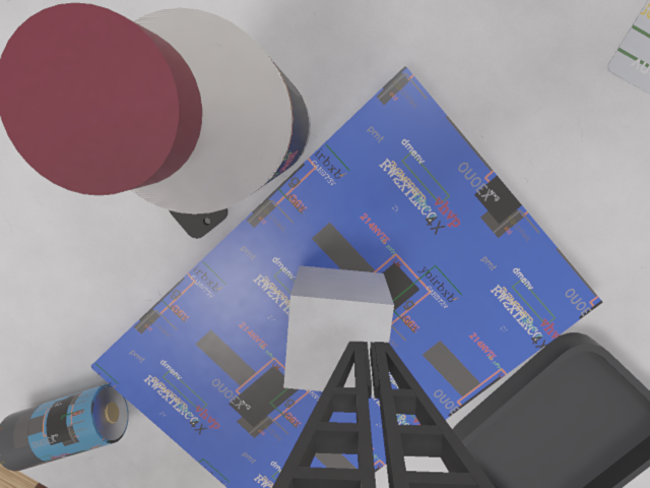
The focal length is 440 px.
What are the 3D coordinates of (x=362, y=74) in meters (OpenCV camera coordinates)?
(0.019, -0.085, 0.223)

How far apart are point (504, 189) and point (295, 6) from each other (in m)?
0.137

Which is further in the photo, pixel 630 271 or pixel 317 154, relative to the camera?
pixel 630 271

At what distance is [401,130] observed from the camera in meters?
0.217

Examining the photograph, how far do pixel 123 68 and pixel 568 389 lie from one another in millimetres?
279

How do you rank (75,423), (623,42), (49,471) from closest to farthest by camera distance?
(623,42), (75,423), (49,471)

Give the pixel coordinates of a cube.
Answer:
(332, 322)

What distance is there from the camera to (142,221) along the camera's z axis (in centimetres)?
24.4

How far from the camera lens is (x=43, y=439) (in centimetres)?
24.1

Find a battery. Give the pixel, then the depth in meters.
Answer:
(63,428), 0.240 meters

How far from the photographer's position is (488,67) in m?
0.220

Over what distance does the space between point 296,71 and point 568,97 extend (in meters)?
0.137

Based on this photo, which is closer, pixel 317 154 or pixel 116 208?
pixel 317 154

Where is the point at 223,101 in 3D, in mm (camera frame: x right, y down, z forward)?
(-22, -31, 95)

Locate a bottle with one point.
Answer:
(146, 106)

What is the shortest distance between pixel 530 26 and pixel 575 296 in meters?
0.138

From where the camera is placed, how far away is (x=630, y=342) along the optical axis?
0.830ft

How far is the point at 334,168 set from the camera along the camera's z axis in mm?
222

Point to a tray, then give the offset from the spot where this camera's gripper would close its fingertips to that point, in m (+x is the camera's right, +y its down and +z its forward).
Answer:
(563, 421), offset (0.126, 0.069, 0.110)

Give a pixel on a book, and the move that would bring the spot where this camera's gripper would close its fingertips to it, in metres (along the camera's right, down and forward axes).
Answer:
(356, 219), offset (0.001, -0.049, 0.074)

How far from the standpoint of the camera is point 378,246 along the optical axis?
0.231 meters

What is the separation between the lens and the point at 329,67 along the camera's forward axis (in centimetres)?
22.2
